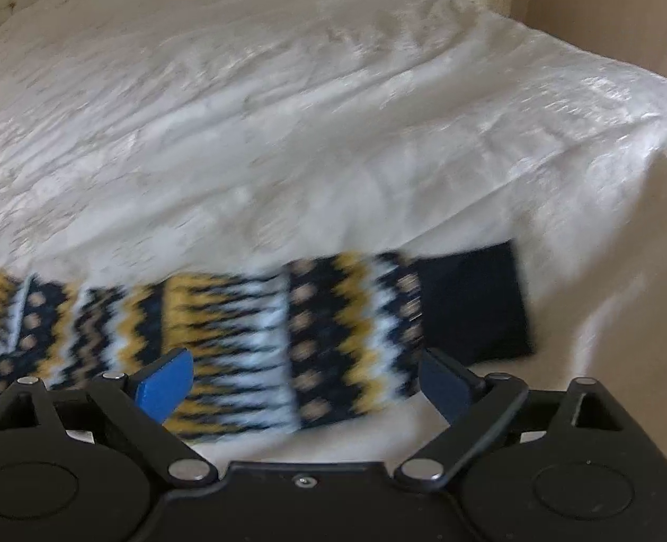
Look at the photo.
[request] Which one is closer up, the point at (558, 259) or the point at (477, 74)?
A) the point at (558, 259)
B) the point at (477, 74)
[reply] A) the point at (558, 259)
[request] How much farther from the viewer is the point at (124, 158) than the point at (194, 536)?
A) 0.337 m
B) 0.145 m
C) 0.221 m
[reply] A) 0.337 m
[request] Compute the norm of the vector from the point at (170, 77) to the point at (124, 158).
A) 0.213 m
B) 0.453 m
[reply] A) 0.213 m
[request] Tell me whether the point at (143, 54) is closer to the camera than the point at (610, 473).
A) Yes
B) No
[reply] B) No
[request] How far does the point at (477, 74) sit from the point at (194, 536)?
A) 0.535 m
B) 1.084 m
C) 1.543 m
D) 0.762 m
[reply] A) 0.535 m
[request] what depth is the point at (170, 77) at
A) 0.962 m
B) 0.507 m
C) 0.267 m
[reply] B) 0.507 m
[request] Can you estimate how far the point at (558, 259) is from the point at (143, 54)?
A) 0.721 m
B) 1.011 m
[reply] A) 0.721 m
